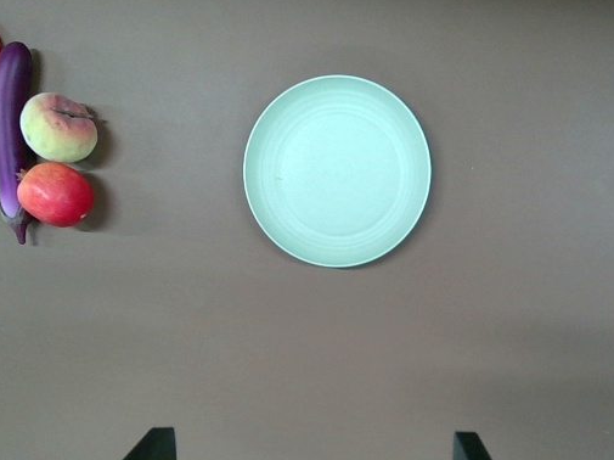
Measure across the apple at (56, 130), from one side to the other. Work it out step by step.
True size ≈ 7.5 cm
Edge pixels: (44, 157), (71, 101)
Size in pixels = sqrt((71 - 44)^2 + (157 - 101)^2) = 62 px
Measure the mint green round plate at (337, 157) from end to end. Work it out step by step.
True size ≈ 23.0 cm
Edge pixels: (337, 76), (337, 267)
Size in pixels = 267 - 76 = 191 px
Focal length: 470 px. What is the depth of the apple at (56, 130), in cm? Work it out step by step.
Depth = focal length * true size / size in pixels = 470 * 7.5 / 62 = 56.9 cm
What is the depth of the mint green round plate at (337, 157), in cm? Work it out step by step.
Depth = focal length * true size / size in pixels = 470 * 23.0 / 191 = 56.6 cm
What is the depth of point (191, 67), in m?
0.587
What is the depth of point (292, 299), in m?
0.619
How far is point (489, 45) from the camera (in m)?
0.551
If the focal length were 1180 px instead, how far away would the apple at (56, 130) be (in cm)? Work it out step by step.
Depth = focal length * true size / size in pixels = 1180 * 7.5 / 62 = 142.7 cm
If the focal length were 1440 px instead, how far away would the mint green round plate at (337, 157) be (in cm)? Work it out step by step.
Depth = focal length * true size / size in pixels = 1440 * 23.0 / 191 = 173.4 cm
